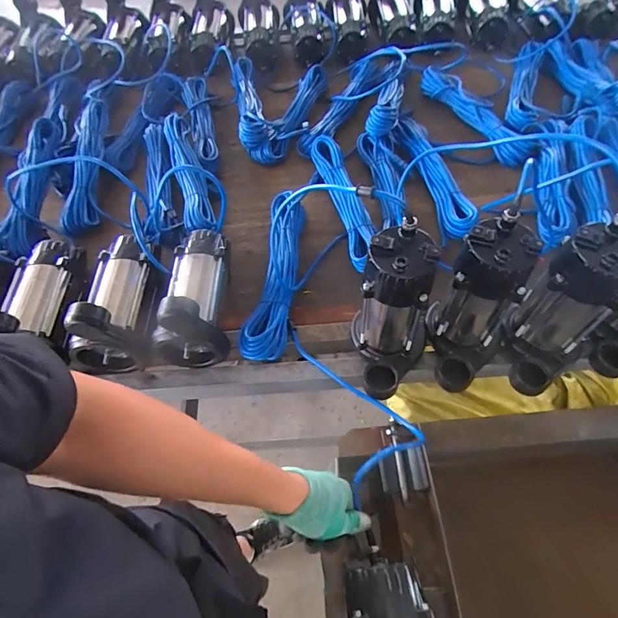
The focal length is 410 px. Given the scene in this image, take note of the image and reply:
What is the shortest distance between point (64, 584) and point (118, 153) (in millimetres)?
956

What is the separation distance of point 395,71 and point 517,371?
723 millimetres

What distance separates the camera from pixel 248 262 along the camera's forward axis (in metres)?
0.811

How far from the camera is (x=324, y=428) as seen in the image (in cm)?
140.7

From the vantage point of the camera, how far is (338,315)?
729 mm

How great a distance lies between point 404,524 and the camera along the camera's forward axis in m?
0.558

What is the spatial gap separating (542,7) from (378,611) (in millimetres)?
1363

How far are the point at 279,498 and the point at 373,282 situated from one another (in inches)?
10.94

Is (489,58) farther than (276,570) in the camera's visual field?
No

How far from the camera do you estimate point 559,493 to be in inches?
27.63

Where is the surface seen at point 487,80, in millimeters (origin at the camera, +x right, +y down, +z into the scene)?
(477, -610, 1089)

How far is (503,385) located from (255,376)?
957 mm

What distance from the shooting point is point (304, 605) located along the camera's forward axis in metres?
1.136

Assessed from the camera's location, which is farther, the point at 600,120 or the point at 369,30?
the point at 369,30

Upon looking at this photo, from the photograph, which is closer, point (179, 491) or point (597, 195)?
point (179, 491)

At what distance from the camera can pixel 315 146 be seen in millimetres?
871

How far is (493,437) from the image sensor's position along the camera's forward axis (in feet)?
1.975

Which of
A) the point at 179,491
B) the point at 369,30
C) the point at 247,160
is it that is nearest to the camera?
the point at 179,491

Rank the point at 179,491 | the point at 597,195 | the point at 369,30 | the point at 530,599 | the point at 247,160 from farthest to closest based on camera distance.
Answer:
the point at 369,30 → the point at 247,160 → the point at 597,195 → the point at 530,599 → the point at 179,491

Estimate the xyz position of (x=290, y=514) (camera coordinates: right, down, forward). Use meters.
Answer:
(-0.020, 0.224, 0.444)

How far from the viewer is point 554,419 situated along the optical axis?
1.971ft

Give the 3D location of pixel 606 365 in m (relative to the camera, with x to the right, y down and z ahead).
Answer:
(0.458, 0.087, 0.626)

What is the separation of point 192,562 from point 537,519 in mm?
607
